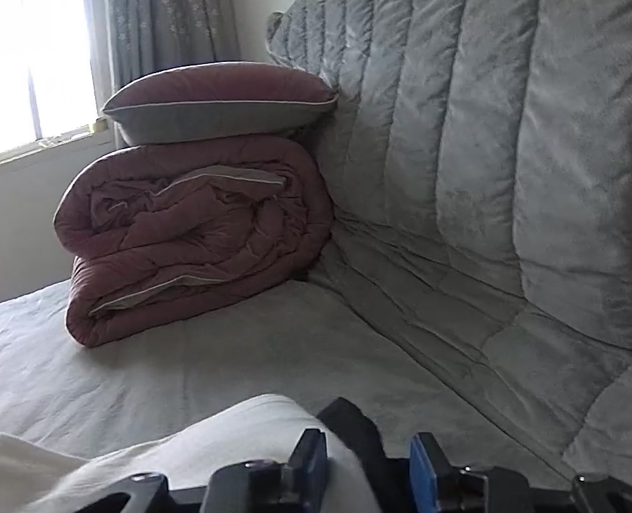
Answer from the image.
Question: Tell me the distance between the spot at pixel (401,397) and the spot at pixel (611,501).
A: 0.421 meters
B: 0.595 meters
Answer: A

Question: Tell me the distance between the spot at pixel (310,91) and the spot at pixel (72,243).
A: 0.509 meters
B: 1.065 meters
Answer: A

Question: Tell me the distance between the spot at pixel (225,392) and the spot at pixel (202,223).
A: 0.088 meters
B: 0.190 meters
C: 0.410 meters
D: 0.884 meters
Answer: C

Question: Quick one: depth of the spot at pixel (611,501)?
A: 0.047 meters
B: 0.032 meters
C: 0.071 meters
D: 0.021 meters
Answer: C

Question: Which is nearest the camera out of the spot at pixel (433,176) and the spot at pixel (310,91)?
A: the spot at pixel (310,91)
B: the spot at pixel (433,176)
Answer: B

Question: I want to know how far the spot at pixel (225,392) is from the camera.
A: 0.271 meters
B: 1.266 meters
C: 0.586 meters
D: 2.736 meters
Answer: C

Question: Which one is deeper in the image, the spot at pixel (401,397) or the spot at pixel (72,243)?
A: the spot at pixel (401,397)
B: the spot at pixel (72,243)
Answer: B

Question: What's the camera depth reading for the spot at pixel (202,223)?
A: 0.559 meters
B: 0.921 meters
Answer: B

